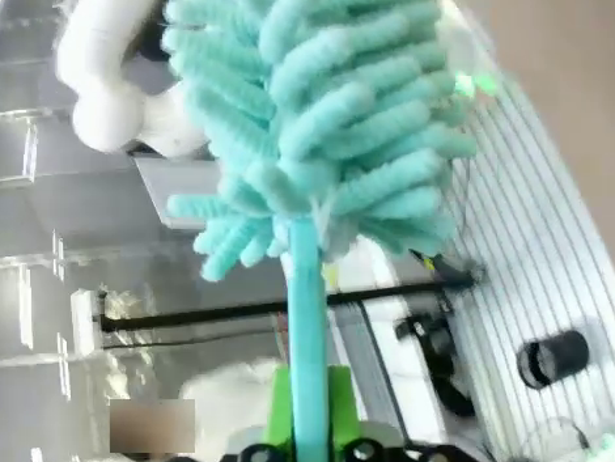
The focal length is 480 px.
[INFO] far object the spot at pixel column 110, row 60 vs the handle located at column 304, row 339: spot at pixel column 110, row 60
[INFO] distance camera to the spot at pixel column 363, row 149 (meters): 0.130
[INFO] Distance (the handle located at column 304, row 339, the spot at pixel column 501, row 418) (meters): 0.781
[INFO] distance from camera to the spot at pixel column 347, row 178 (meters): 0.135
[INFO] distance camera to the spot at pixel column 508, row 134 (meters): 0.765
[INFO] the spot at pixel column 524, row 275 distance to camera (meters): 0.746
[INFO] the spot at pixel column 172, row 139 camera range (meters): 0.709
[INFO] Euclidean distance the spot at pixel column 524, row 275 to the spot at pixel column 363, row 149 (meters): 0.714
